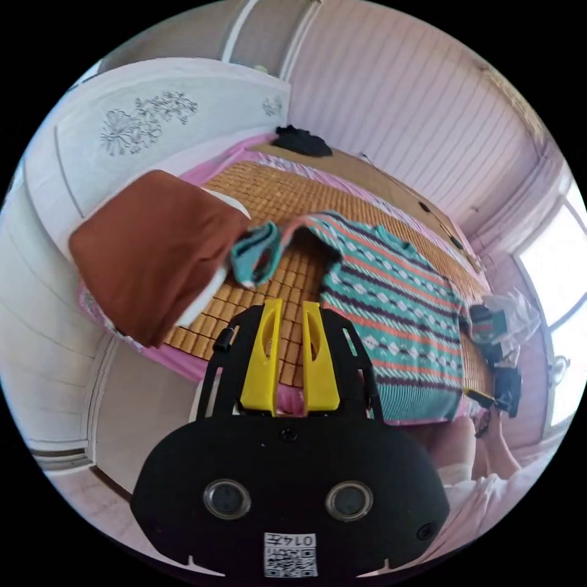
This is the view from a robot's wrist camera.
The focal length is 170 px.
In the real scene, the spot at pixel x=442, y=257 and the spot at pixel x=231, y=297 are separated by 1.01 m, point to point.
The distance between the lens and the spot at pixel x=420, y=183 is 1.19 m.
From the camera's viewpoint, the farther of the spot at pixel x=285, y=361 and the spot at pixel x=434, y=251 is the spot at pixel x=434, y=251.
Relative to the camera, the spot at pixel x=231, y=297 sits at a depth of 0.33 m.
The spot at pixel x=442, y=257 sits 0.71 m from the camera.
